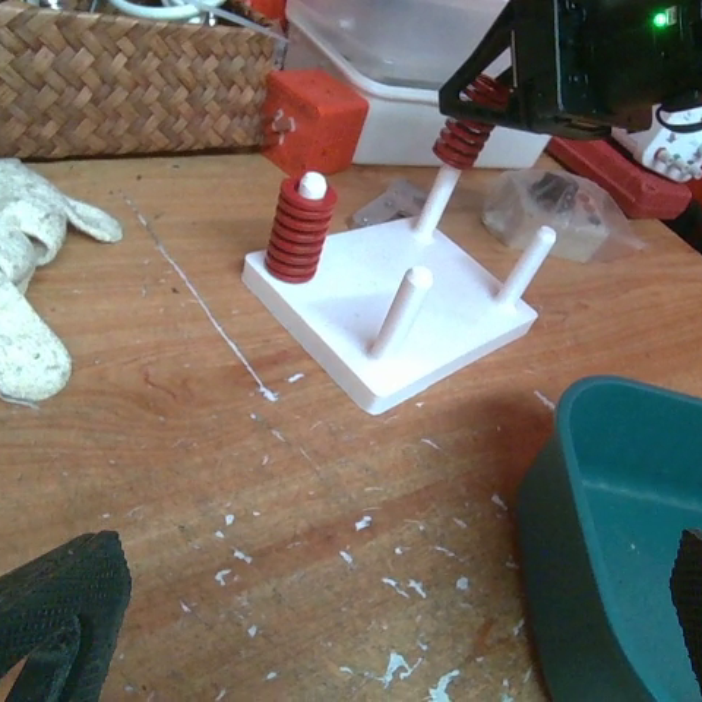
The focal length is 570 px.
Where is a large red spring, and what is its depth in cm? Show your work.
Pixel: (302, 218)
Edge pixels: (274, 225), (324, 238)
Span in the image = √((324 − 274)² + (238 − 225)²) = 52 px
True span ≈ 2.7 cm
Distance from the camera = focal length × true span / span in the image = 570 × 2.7 / 52 = 29.6 cm
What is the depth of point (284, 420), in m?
0.272
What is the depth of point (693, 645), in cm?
8.8
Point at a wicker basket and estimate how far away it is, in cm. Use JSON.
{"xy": [15, 81], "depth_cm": 29.7}
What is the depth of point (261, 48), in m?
0.370
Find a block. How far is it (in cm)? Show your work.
Pixel: (307, 101)
Edge pixels: (265, 122), (363, 122)
Span in the image = 363 − 265 = 98 px
True span ≈ 7.5 cm
Distance from the camera = focal length × true span / span in the image = 570 × 7.5 / 98 = 43.6 cm
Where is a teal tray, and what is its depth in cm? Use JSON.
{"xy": [642, 464], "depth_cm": 30.3}
